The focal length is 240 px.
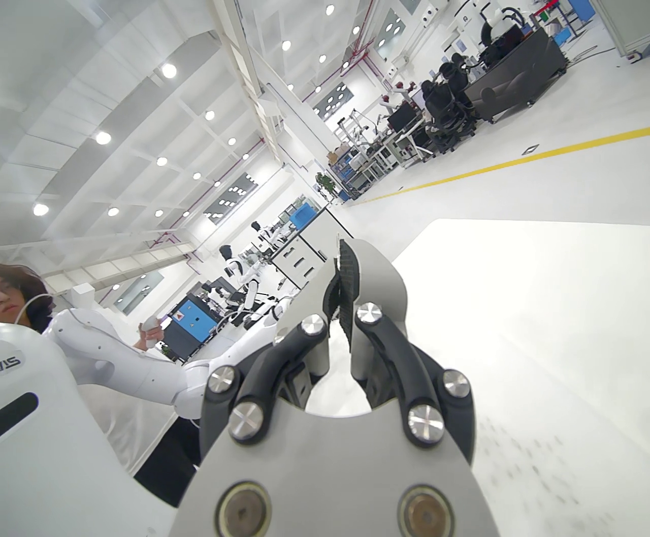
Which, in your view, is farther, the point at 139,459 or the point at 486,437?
the point at 139,459

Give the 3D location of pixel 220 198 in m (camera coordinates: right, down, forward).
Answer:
(-3.004, -1.553, 6.485)

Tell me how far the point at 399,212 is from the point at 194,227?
5.441 meters

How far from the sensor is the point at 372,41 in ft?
19.302

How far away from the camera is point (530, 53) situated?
2.730 meters

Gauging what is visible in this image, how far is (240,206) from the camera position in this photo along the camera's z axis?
6502 millimetres

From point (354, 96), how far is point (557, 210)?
633.7cm

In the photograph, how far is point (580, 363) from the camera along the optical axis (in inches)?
9.29

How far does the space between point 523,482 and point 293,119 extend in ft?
18.609

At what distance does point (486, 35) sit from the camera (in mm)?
2945

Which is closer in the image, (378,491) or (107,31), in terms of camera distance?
(378,491)

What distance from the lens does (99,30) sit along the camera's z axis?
2101 mm

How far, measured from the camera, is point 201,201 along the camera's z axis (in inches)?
249.93

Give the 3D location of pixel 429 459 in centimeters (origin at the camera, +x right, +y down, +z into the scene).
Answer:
(2.1, 4.3, 4.9)

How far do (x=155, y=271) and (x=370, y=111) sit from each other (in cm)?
685.8

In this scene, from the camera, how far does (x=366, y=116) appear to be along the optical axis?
20.315ft

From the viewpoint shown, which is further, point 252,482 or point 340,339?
point 340,339
